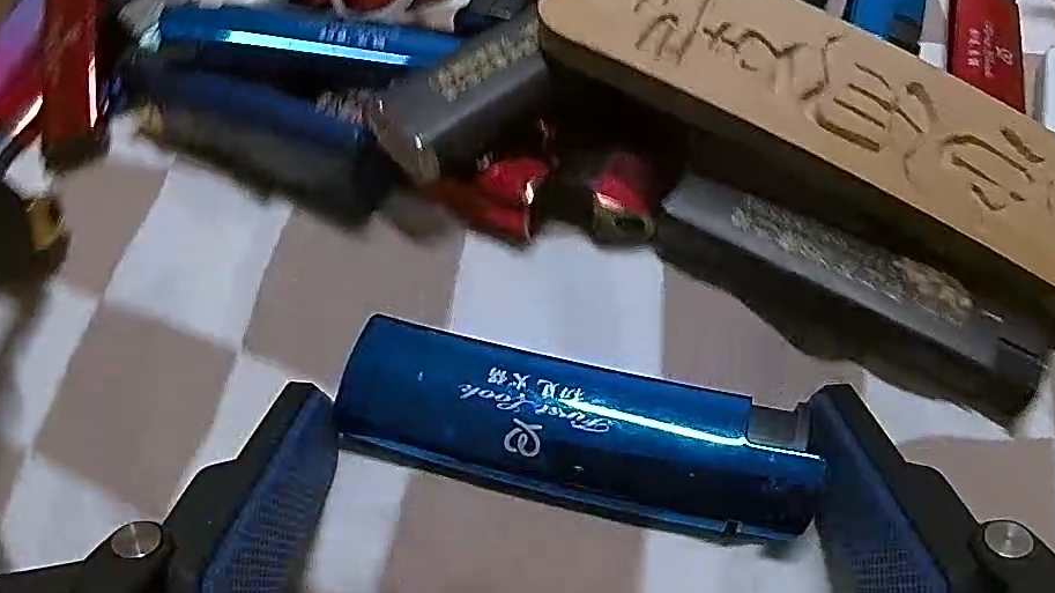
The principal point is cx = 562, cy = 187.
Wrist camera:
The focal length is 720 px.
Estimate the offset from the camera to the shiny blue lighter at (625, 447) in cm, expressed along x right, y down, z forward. (0.8, 3.5, 10.1)
